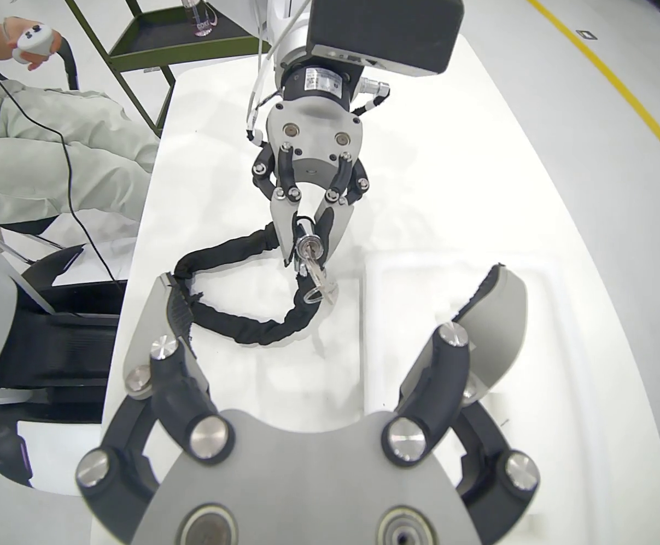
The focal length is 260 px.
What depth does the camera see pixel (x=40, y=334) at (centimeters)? Around 53.6 cm.
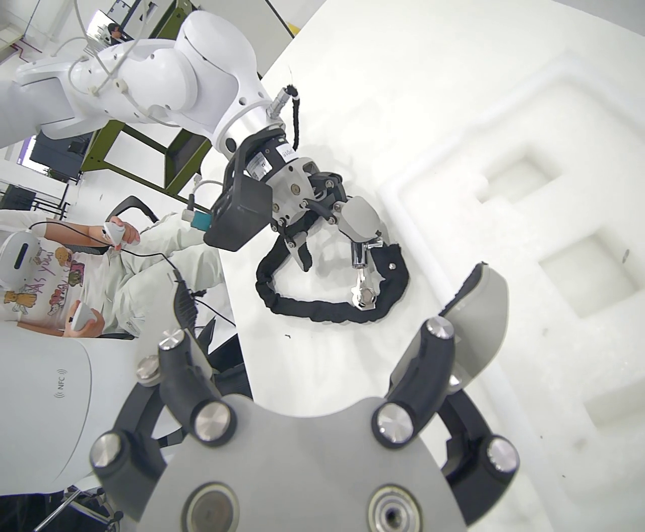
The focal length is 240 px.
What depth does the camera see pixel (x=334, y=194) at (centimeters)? Around 25.2 cm.
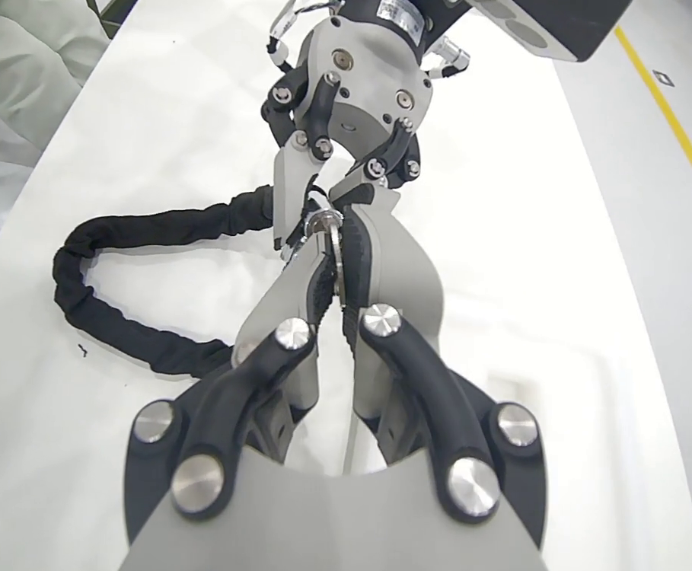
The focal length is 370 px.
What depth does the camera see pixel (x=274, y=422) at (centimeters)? Around 8.5 cm.
